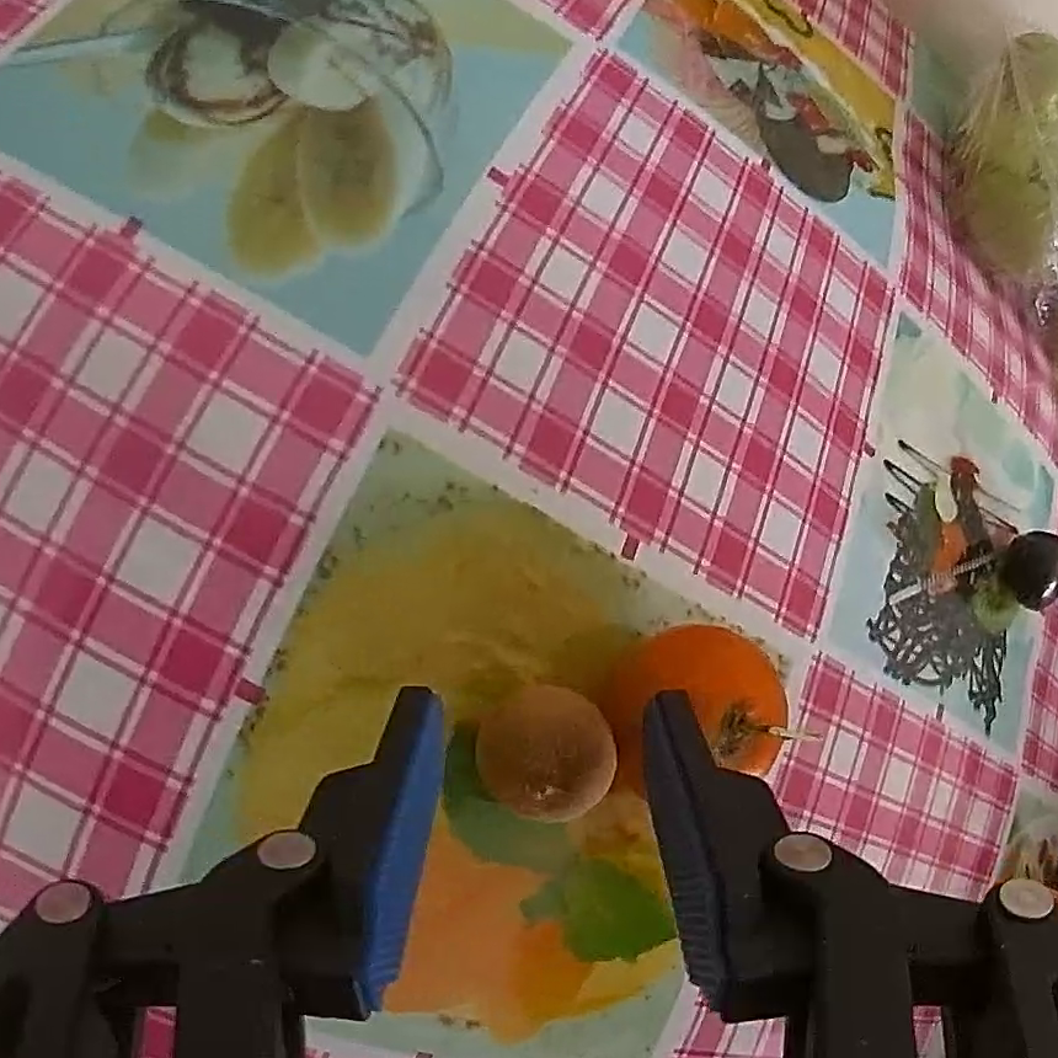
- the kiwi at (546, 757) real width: 25 mm
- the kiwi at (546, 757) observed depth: 125 mm
